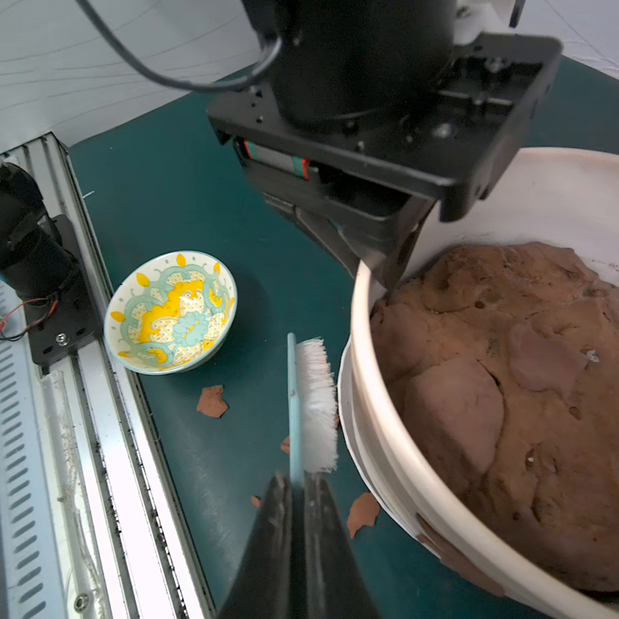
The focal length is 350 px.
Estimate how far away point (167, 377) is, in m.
0.35
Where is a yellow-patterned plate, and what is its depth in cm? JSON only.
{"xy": [174, 304], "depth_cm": 38.4}
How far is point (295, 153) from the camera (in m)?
0.12
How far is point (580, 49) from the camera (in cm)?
51.3
